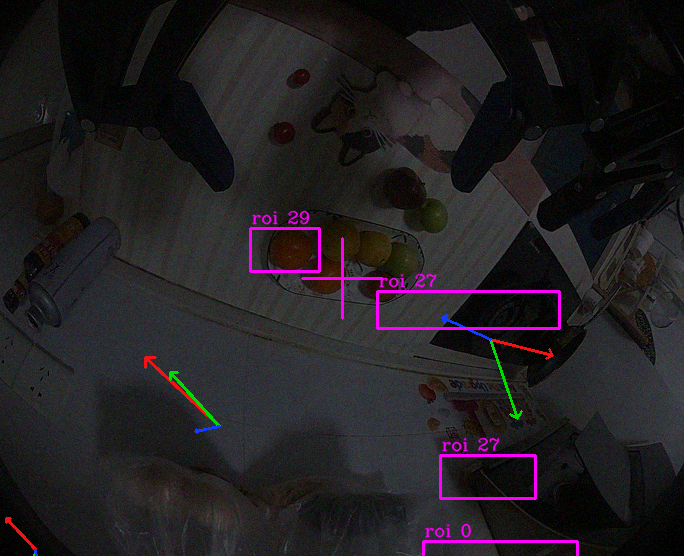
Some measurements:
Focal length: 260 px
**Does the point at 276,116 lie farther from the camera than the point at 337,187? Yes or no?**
No

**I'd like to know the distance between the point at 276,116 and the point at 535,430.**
1153 millimetres

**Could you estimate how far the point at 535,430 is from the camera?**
615 millimetres

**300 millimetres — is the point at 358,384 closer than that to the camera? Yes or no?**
No

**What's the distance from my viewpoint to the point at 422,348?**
636 millimetres

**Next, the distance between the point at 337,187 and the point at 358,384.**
367 millimetres

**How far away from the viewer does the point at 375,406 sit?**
455 millimetres

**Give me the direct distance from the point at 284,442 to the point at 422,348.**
439 millimetres

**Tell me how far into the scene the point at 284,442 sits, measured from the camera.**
305 millimetres

